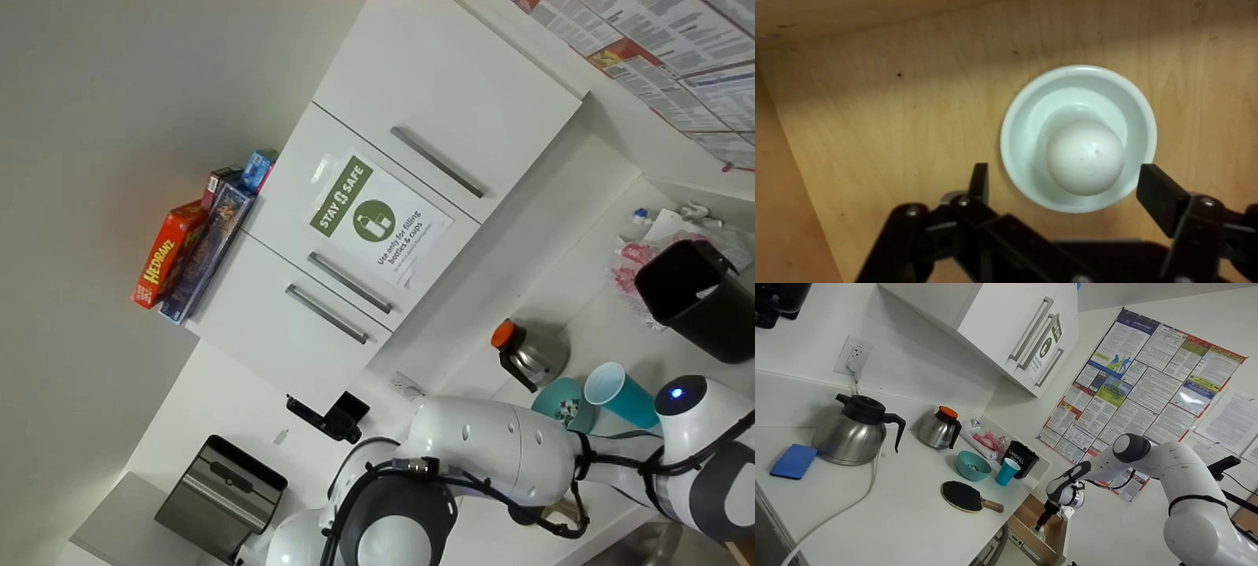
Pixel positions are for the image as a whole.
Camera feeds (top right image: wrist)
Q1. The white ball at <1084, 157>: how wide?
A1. 4.2 centimeters

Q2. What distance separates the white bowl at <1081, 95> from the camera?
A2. Its depth is about 19.3 centimeters.

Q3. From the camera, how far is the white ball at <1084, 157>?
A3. 14.9 centimeters.

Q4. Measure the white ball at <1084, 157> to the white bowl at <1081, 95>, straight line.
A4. Somewhere around 6.0 centimeters.

